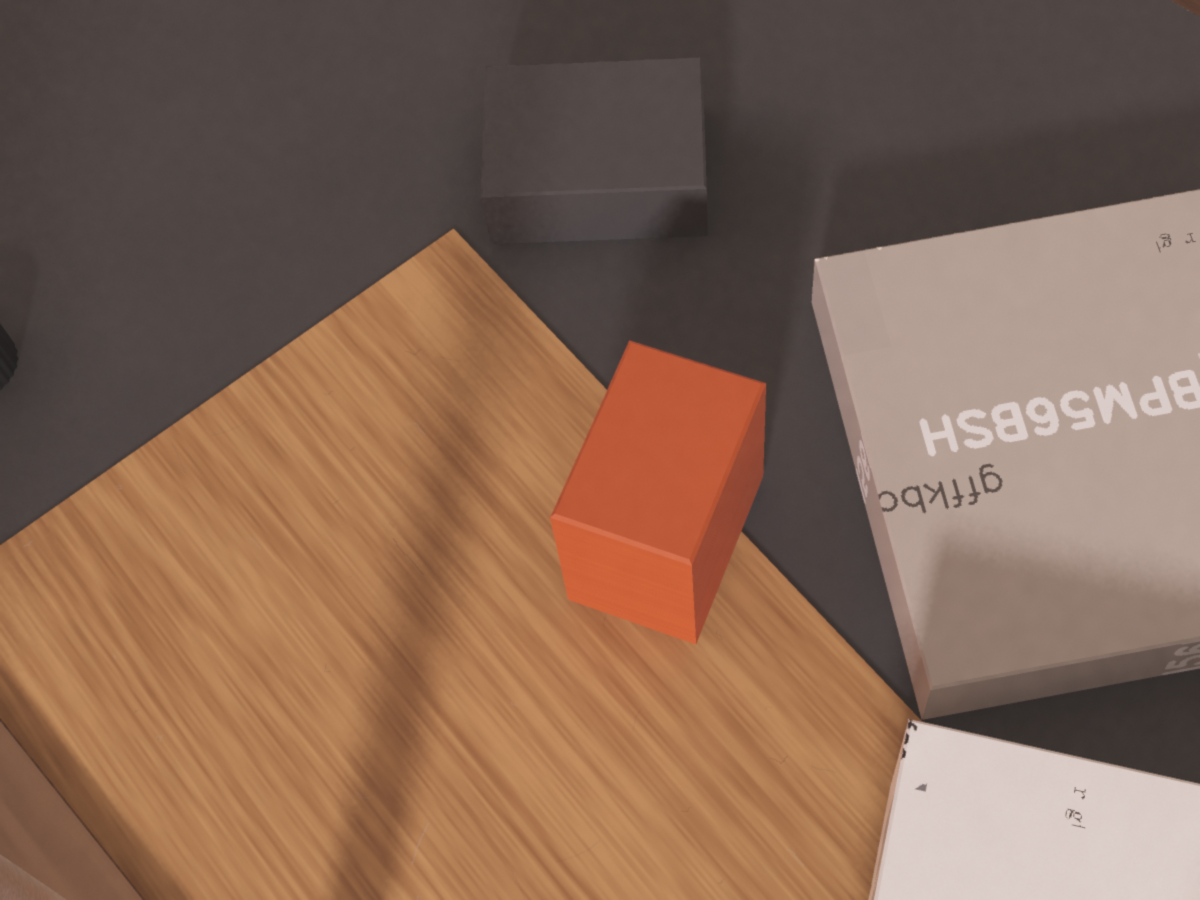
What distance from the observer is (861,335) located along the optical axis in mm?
527

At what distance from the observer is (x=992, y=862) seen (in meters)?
0.421

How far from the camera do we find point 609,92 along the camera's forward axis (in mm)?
571

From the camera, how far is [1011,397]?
1.687 feet

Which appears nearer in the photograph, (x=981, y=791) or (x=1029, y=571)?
(x=981, y=791)

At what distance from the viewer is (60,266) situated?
589 mm

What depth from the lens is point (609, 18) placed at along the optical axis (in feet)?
2.036

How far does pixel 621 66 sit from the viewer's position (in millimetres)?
576

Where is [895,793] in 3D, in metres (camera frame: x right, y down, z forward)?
(0.071, 0.082, 0.430)

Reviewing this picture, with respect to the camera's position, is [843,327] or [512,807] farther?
[843,327]

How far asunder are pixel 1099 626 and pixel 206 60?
35.7cm

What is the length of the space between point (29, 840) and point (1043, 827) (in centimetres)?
27.1

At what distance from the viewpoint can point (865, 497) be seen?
527 mm

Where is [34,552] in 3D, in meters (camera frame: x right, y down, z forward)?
(-0.171, 0.031, 0.541)

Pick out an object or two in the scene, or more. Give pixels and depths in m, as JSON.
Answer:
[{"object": "block", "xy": [661, 490], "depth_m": 0.470}]

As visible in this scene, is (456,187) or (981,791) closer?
(981,791)

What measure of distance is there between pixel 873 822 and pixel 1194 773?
0.089 metres

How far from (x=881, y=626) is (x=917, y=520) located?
0.035 m
